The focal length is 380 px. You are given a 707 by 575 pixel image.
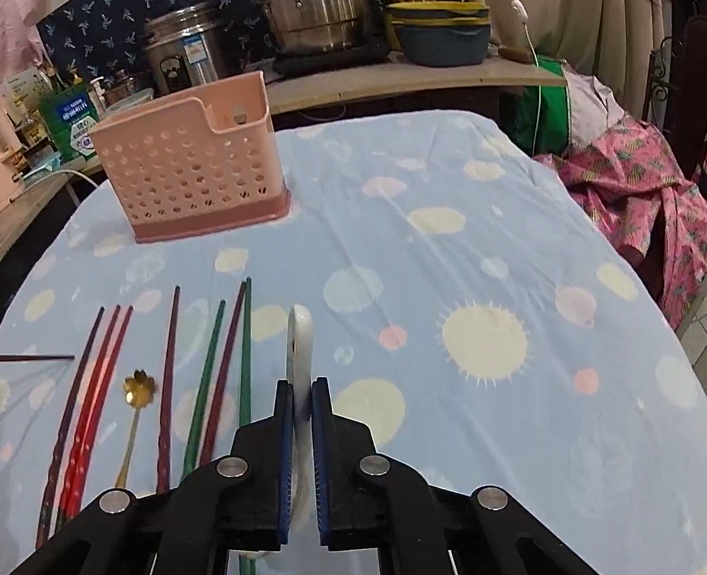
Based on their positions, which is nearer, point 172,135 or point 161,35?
point 172,135

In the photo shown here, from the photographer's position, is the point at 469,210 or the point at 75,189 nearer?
the point at 469,210

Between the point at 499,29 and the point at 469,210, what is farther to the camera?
the point at 499,29

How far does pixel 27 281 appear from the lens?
0.37 metres

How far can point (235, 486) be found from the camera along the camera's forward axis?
64mm

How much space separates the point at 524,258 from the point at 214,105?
33.3 centimetres

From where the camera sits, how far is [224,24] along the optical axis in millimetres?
795

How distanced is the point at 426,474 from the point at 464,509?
0.14 metres

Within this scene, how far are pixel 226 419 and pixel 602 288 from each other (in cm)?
29.9

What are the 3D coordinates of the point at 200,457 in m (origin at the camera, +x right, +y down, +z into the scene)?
(-0.091, 0.105, 0.202)

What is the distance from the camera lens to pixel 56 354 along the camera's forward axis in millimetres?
273

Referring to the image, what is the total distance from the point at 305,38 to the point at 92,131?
634mm

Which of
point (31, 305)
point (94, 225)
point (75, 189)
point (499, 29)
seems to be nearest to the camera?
point (31, 305)

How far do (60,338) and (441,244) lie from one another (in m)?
0.37

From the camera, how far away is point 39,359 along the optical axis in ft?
0.89

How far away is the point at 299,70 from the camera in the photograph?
77.9cm

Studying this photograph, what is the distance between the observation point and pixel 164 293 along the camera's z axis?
1.038 feet

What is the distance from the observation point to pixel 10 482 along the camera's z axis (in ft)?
0.58

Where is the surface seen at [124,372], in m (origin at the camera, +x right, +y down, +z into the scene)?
(-0.179, 0.067, 0.256)

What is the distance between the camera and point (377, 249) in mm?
321

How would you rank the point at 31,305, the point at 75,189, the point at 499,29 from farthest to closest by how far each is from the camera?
the point at 499,29
the point at 75,189
the point at 31,305

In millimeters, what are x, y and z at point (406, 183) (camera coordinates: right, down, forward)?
(59, -112, 400)

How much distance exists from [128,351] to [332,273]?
18.3cm
